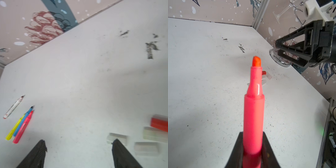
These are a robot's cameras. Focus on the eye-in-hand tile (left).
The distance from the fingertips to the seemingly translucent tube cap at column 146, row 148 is 16.4 centimetres.
